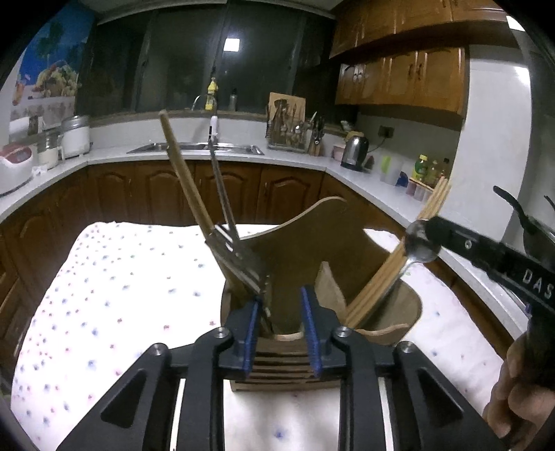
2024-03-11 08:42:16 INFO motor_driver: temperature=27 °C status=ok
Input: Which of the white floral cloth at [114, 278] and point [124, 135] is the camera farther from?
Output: Point [124, 135].
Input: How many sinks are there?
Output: Just one
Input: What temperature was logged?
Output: The logged temperature was 27 °C.
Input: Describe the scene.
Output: A brown container holding several utensils stands on a table with a white, patterned cover in a kitchen. Black gripper parts reach in from the edges, and a hand is visible on the right. Behind are pale counters, dark wooden cabinets and a window.
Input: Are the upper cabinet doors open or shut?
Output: The upper cabinet doors are shut.
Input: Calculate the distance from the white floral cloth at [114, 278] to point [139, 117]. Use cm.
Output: 171.2 cm.
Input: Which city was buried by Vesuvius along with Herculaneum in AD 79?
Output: Pompeii was buried by the eruption of Vesuvius in AD 79.
